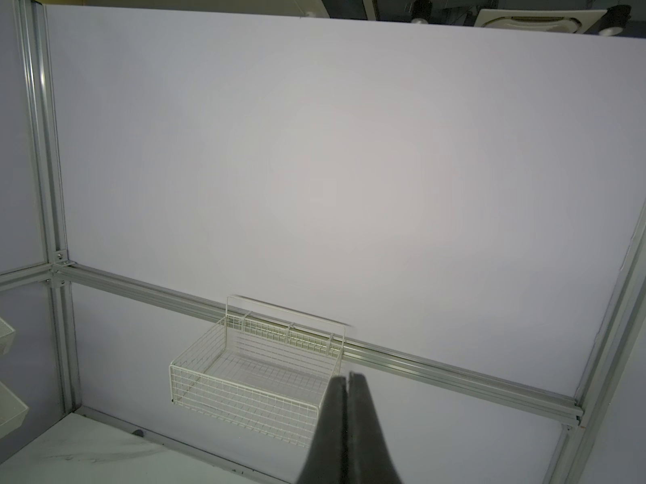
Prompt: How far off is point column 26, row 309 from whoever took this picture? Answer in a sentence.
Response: The depth of point column 26, row 309 is 0.716 m.

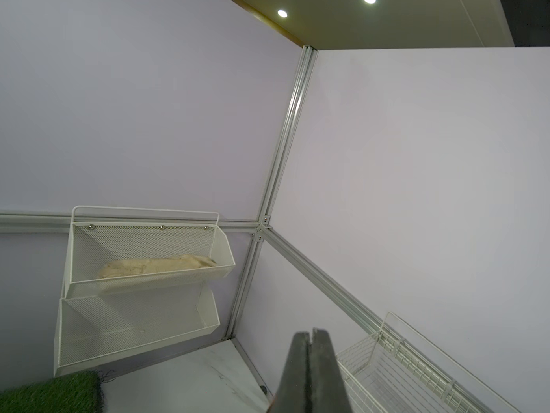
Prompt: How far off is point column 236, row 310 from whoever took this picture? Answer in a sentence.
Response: The depth of point column 236, row 310 is 0.981 m.

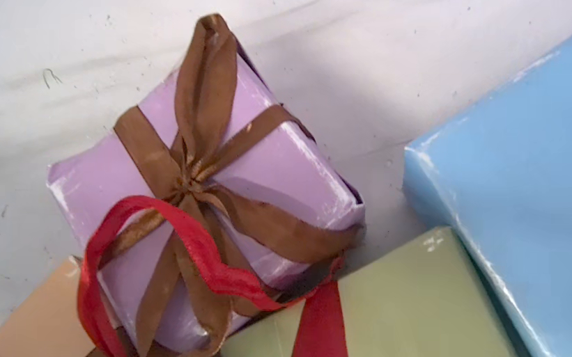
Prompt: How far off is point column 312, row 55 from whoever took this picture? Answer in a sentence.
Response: The depth of point column 312, row 55 is 0.356 m.

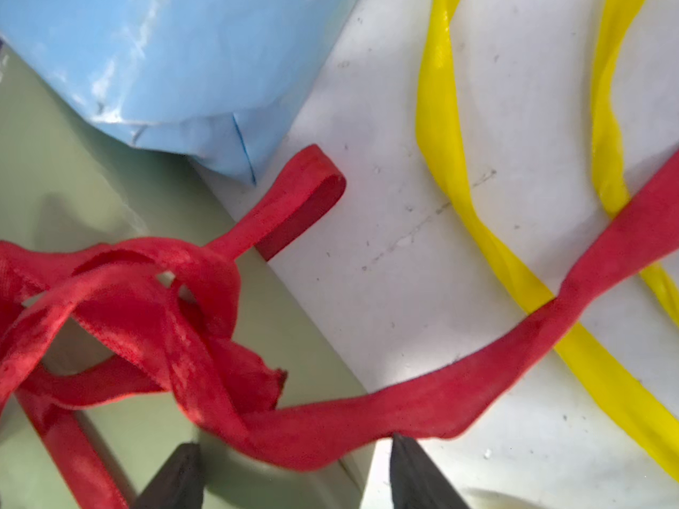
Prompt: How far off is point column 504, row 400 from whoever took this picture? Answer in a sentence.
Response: The depth of point column 504, row 400 is 0.135 m.

